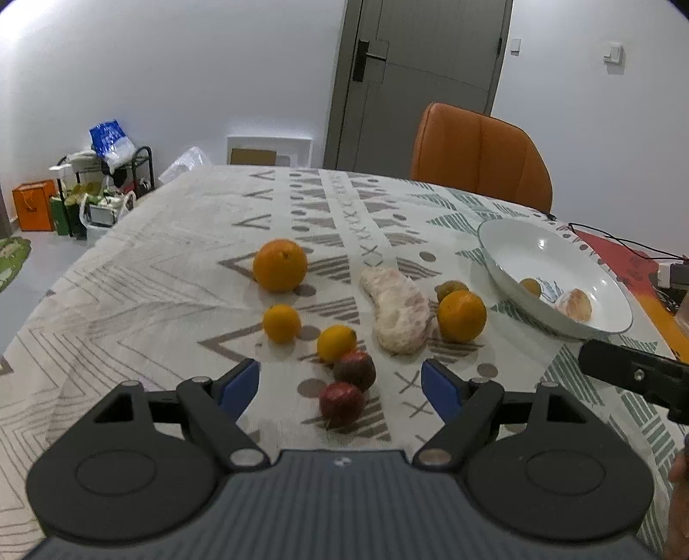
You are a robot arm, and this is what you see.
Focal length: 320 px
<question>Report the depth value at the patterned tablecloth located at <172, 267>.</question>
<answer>25.3 cm</answer>
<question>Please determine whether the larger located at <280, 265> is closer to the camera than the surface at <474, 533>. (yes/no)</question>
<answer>no</answer>
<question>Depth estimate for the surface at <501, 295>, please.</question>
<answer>28.9 cm</answer>
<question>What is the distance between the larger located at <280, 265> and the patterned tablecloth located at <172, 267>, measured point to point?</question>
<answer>10.4 cm</answer>
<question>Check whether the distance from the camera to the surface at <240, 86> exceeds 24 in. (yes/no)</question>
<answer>yes</answer>
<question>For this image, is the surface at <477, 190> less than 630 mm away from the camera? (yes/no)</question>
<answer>no</answer>
